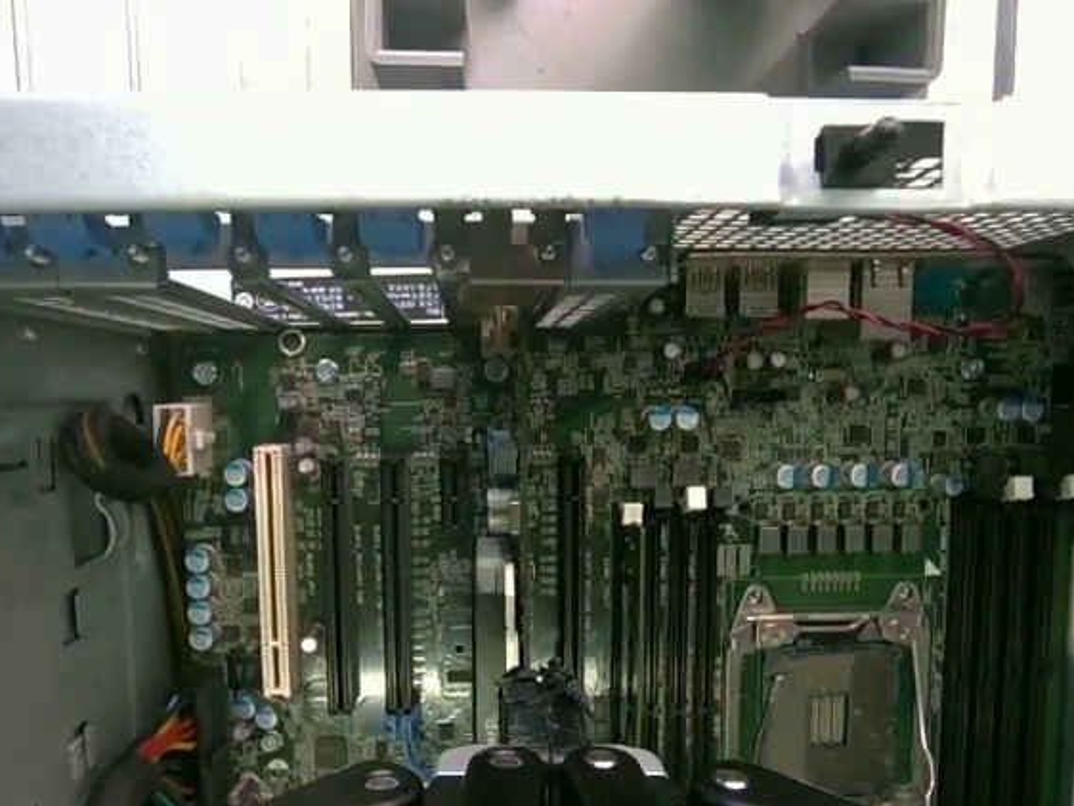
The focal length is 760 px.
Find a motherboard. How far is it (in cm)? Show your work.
Pixel: (679, 516)
Opposite edges: (187, 529), (953, 542)
Size in the image = √((953 - 187)² + (542 - 529)²) = 766 px
True size ≈ 27.5 cm
Depth = focal length × true size / size in the image = 760 × 27.5 / 766 = 27.3 cm
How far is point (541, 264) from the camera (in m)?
0.153
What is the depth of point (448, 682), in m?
0.269
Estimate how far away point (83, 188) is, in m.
0.108
